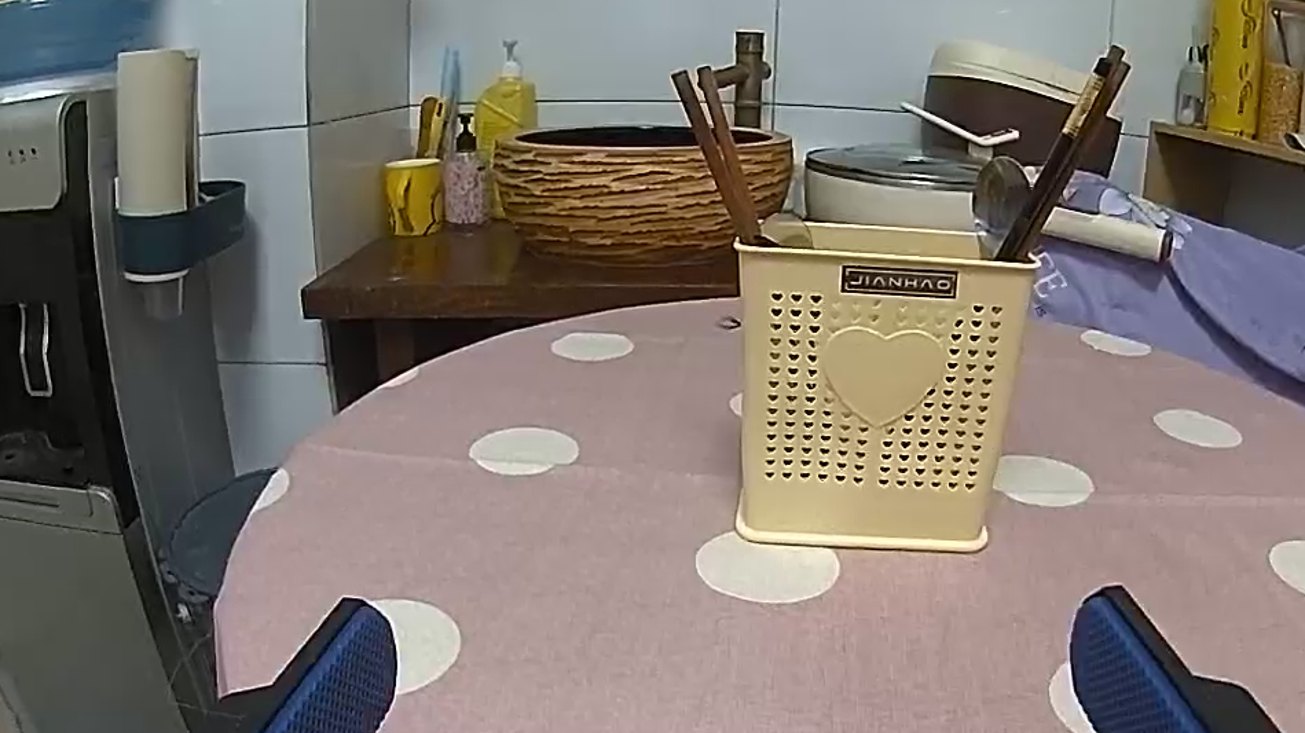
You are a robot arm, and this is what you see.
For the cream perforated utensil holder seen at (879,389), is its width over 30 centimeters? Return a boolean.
False
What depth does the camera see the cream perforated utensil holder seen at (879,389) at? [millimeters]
402 millimeters.
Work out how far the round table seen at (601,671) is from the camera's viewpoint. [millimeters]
335 millimeters.
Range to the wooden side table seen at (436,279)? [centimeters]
92.5 centimeters.
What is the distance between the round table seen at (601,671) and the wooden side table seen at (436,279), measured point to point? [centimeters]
69.2 centimeters.
